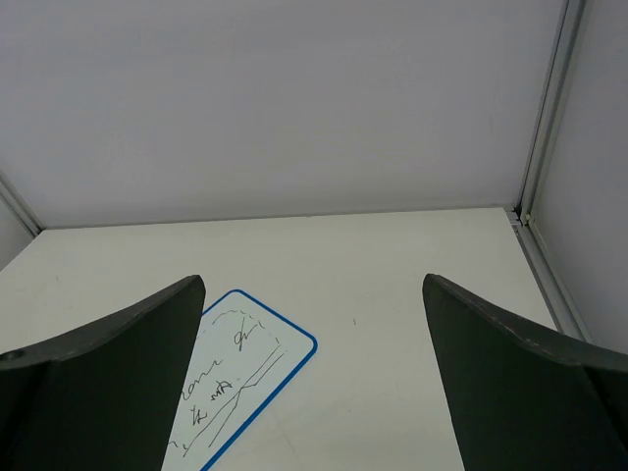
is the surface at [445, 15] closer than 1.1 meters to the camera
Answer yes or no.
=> Yes.
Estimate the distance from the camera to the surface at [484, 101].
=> About 0.667 meters.
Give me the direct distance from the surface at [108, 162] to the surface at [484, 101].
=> About 0.775 meters.
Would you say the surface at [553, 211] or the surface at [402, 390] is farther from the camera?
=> The surface at [553, 211].
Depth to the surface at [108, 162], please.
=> About 0.838 meters.
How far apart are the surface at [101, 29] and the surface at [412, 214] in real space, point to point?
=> About 0.672 meters.
